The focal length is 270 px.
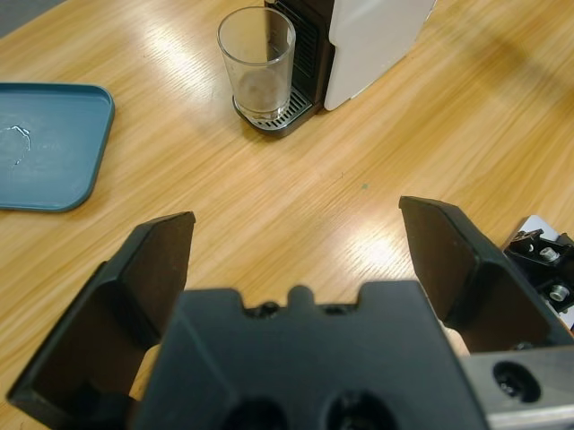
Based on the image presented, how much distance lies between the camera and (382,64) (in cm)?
35.2

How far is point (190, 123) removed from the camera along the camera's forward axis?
1.117 feet

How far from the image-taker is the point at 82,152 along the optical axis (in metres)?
0.32

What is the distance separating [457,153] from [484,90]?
0.12m

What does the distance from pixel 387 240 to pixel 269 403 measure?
298 mm

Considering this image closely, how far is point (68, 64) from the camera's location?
355 mm

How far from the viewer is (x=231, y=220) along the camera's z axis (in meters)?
0.31

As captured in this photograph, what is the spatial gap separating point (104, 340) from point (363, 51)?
34.4 centimetres

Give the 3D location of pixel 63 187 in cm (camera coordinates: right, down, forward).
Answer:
(-26.5, -5.1, 30.4)

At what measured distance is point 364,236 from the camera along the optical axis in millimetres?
315

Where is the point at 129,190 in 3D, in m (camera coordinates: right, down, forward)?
(-0.191, -0.049, 0.311)

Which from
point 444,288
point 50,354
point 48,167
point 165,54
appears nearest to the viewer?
point 50,354

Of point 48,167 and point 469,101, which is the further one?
point 469,101

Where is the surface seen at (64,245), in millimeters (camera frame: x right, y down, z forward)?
(-251, 14, 290)

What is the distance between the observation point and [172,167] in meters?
0.32

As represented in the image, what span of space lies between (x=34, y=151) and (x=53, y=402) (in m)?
0.39

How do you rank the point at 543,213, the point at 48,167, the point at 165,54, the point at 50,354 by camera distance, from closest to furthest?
the point at 50,354
the point at 48,167
the point at 543,213
the point at 165,54

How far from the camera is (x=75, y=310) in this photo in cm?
6.5

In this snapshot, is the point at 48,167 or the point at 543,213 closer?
the point at 48,167

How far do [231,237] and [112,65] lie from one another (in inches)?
11.69

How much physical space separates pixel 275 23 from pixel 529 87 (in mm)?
398

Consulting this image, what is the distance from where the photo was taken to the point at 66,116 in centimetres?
32.9
